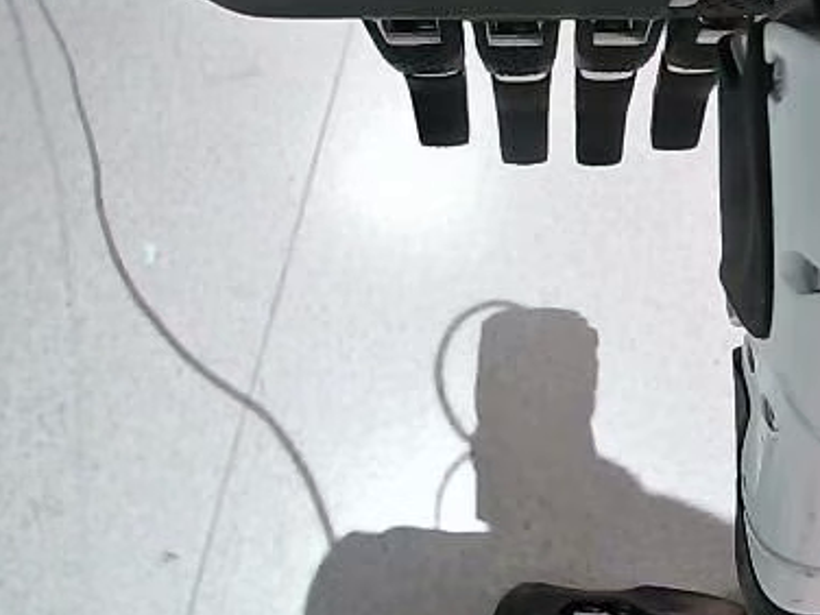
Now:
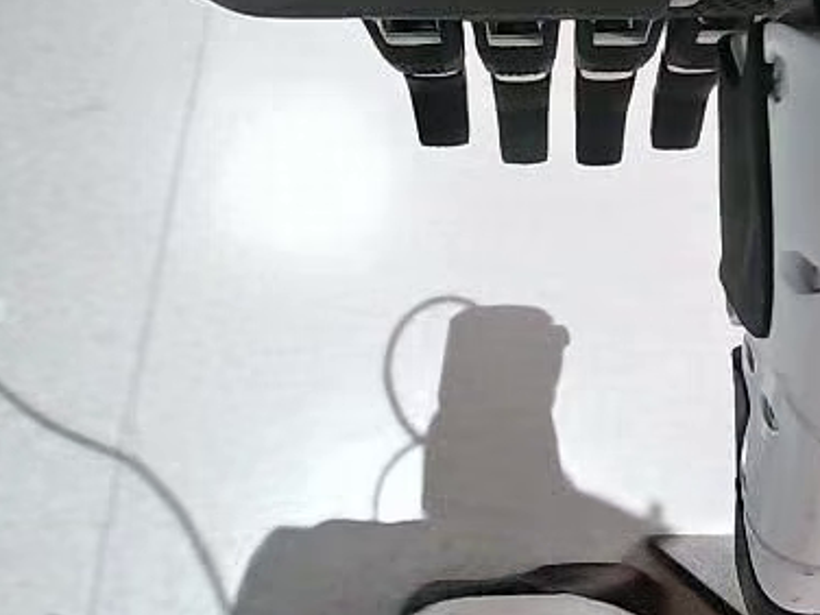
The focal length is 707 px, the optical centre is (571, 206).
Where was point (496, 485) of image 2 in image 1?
[600, 489]
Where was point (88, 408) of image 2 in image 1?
[220, 357]
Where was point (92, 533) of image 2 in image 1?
[213, 477]
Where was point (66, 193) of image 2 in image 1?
[219, 150]
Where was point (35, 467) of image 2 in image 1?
[168, 407]
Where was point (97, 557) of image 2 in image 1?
[215, 501]
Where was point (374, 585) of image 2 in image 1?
[471, 571]
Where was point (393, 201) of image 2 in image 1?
[521, 191]
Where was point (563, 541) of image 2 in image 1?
[665, 559]
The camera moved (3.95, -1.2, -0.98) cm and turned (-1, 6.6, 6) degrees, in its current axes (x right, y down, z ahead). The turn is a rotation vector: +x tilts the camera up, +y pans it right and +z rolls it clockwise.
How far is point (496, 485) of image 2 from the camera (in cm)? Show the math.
In image 1: (600, 489)
Lens distortion: small
Corrected for the turn = (600, 489) rotated by (1, -6.6, -6) degrees = (547, 474)
Shift in x = 547 − 496 = 51 px
Pixels from centre = 547 − 571 = -24 px
Depth = (focal length × move right − pixels from centre × move ahead) ÷ shift = (707 × 3.95 − (-24) × (-0.98)) ÷ 51 = (2792.65 − 23.52) ÷ 51 = 2769.13 ÷ 51 = 54.3 cm
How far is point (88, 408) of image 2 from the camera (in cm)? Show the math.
In image 1: (220, 357)
Lens distortion: small
Corrected for the turn = (220, 357) rotated by (1, -6.6, -6) degrees = (133, 396)
Shift in x = 133 − 88 = 45 px
Pixels from centre = 133 − 571 = -438 px
Depth = (focal length × move right − pixels from centre × move ahead) ÷ shift = (707 × 3.95 − (-438) × (-0.98)) ÷ 45 = (2792.65 − 429.24) ÷ 45 = 2363.41 ÷ 45 = 52.5 cm
